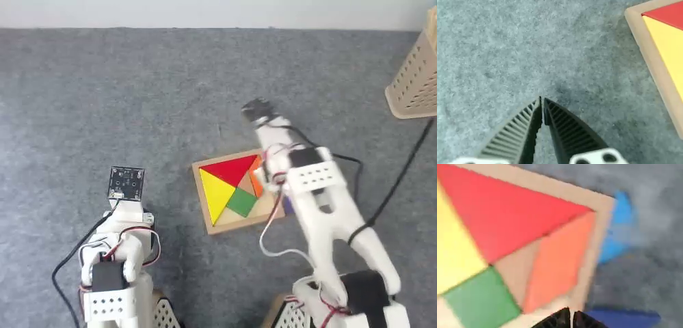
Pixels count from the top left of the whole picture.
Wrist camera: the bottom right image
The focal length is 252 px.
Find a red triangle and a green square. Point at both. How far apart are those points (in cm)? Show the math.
Red triangle: at (502, 213), depth ~ 15.0 cm
Green square: at (480, 301), depth ~ 15.4 cm
Gap across the image ~ 5.5 cm
Depth gap = 15.4 - 15.0 = 0.4 cm
Total distance = sqrt(gap across the image**2 + depth gap**2) = sqrt(5.5**2 + 0.4**2) = 5.5 cm
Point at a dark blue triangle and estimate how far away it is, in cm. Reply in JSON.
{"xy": [625, 322], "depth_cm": 16.8}
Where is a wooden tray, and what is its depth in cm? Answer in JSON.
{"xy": [600, 227], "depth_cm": 15.6}
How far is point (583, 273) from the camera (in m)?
0.159
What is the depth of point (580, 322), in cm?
11.6
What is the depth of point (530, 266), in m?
0.155
